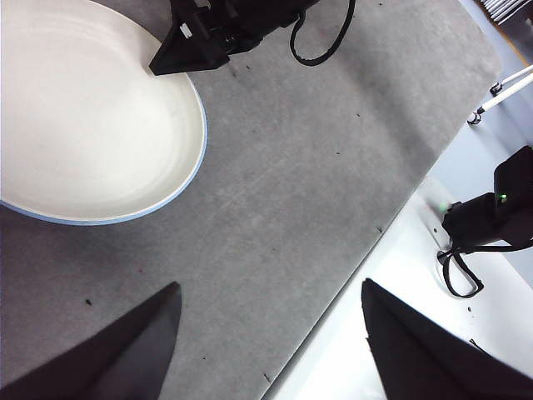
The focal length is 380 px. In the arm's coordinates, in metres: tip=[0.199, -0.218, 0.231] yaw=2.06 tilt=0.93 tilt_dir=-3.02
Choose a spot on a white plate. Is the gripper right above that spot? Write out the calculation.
White plate: at (84, 125)
Where the gripper would land: (156, 355)
Gap right in the image ≈ -0.085 m
Gap up in the image ≈ 0.165 m
Image right, in the arm's axes = (cos(yaw), sin(yaw)) = (cos(2.06), sin(2.06)) = (-0.470, 0.883)
Image up, in the arm's axes = (-sin(yaw), cos(yaw)) = (-0.883, -0.470)
Move = gap right · image right + gap up · image up = -0.085 · (-0.470, 0.883) + 0.165 · (-0.883, -0.470) = (-0.106, -0.153) m
Goal = tip + move = (0.199, -0.218) + (-0.106, -0.153) = (0.093, -0.371) m
Length of the move = √((-0.106)² + (-0.153)²) = 0.186 m
Lined up (within 0.02 m)? 0.186 ≥ 0.02, so no
